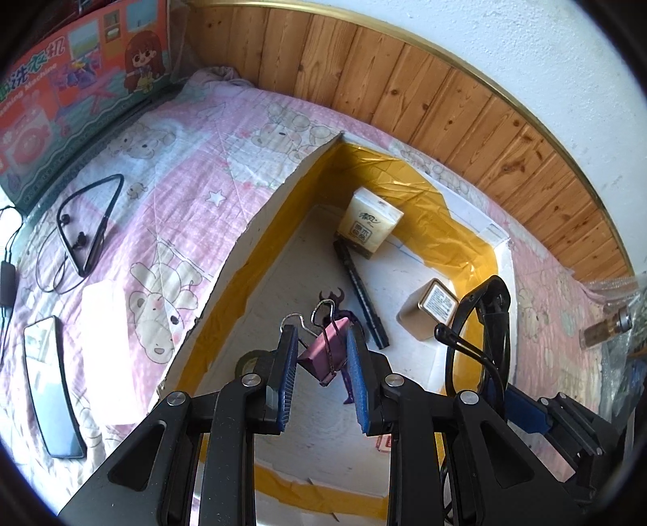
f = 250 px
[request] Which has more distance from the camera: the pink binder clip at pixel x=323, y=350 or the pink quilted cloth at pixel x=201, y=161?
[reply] I think the pink quilted cloth.
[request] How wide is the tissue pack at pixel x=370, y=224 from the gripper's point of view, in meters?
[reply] Around 0.053 m across.
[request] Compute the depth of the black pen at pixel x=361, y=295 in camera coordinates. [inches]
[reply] It's about 10.5 in away.
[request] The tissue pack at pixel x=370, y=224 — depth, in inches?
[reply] About 10.2 in.
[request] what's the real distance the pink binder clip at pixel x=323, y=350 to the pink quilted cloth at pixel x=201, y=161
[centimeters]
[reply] Best guess: 32.9 cm.
